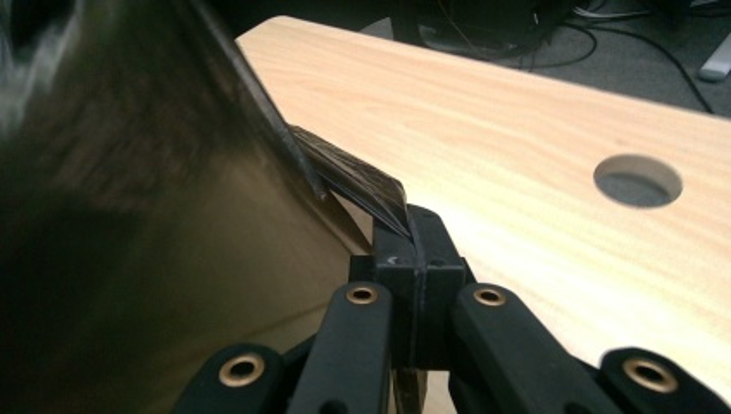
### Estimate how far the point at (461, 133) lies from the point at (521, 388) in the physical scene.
Measured in 3D, the distance from the point at (521, 388) to the point at (461, 133) is 28.8 centimeters.

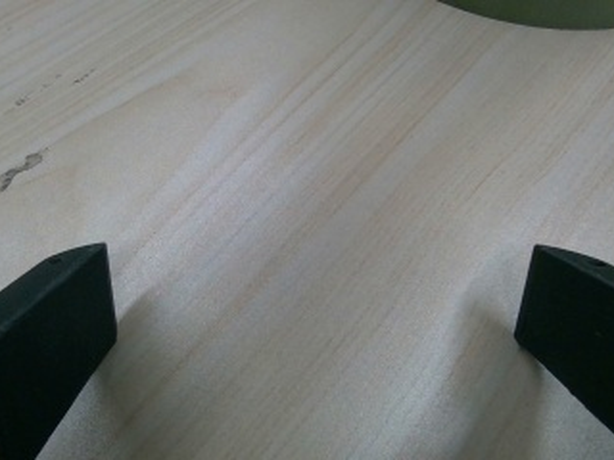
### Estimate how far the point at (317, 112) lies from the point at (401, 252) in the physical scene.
Measured in 3D, the distance from the point at (401, 252) to the point at (317, 112) is 5.2 centimeters.

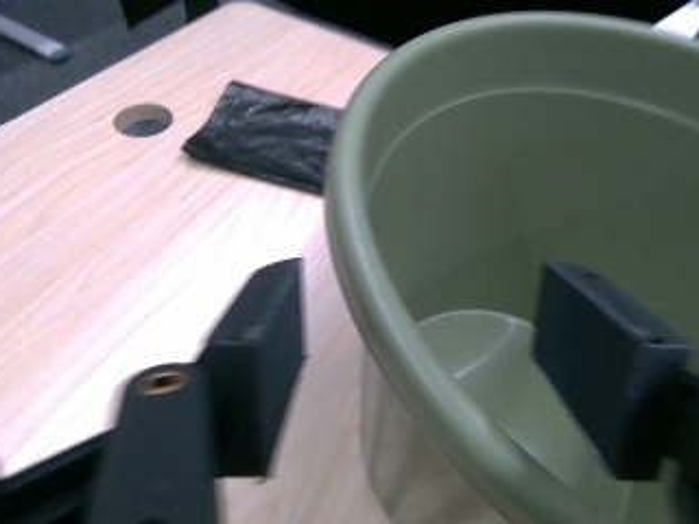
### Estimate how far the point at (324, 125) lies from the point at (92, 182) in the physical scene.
Measured in 3D, the distance from the point at (92, 182) to the point at (324, 125) is 19.9 centimeters.

